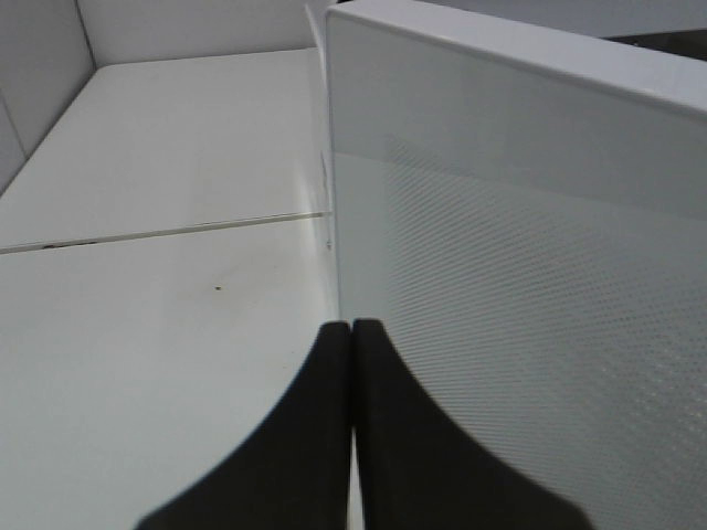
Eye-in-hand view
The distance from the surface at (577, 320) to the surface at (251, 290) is 331 mm.
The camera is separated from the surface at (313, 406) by 84 mm.
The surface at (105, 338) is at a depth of 433 mm.
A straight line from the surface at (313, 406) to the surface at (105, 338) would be 400 mm long.
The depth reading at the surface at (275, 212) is 578 mm.
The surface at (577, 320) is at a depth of 187 mm.
